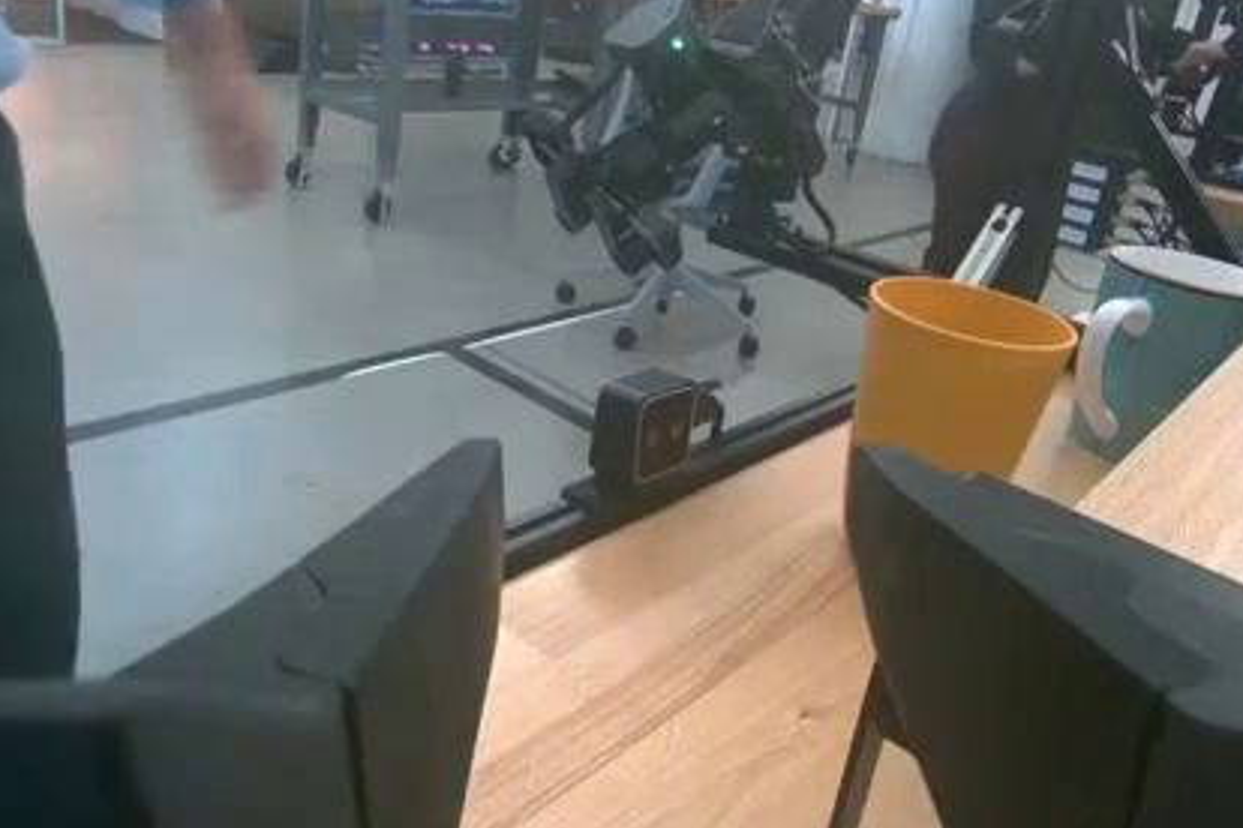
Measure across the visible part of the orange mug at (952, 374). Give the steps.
True size: about 7.4 cm
Endpoints: (863, 349), (1045, 401)
Size in pixels = sqrt((1045 - 863)^2 + (401 - 349)^2) = 189 px
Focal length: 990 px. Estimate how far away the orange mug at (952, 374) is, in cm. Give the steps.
Distance from the camera = focal length * true size / size in pixels = 990 * 7.4 / 189 = 38.8 cm
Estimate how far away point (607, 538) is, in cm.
44.3
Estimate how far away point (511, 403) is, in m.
2.43
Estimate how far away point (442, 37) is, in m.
3.73
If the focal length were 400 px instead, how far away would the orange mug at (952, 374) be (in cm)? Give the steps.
Distance from the camera = focal length * true size / size in pixels = 400 * 7.4 / 189 = 15.7 cm
